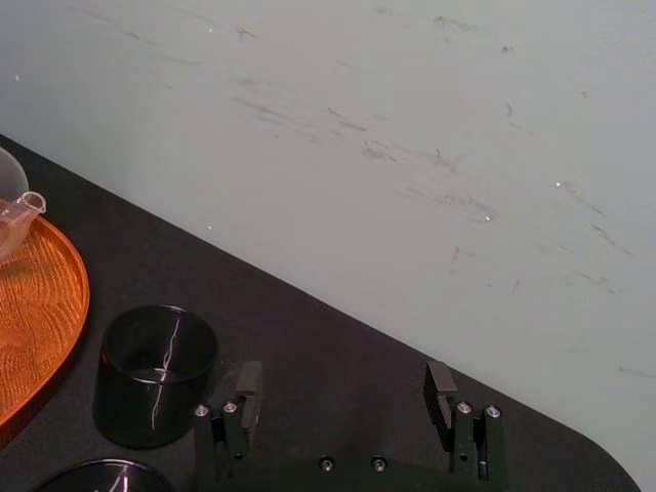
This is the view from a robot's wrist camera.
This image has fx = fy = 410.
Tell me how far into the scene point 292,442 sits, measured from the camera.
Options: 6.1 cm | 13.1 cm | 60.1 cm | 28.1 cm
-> 28.1 cm
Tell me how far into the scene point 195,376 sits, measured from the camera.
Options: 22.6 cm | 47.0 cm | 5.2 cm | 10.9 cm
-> 22.6 cm
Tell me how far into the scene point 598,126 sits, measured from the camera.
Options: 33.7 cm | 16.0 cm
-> 33.7 cm
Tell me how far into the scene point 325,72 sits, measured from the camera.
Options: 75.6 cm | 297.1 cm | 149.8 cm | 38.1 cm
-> 38.1 cm
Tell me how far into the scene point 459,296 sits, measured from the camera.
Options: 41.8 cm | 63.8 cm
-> 41.8 cm
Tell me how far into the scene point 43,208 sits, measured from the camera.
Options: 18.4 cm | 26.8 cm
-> 26.8 cm
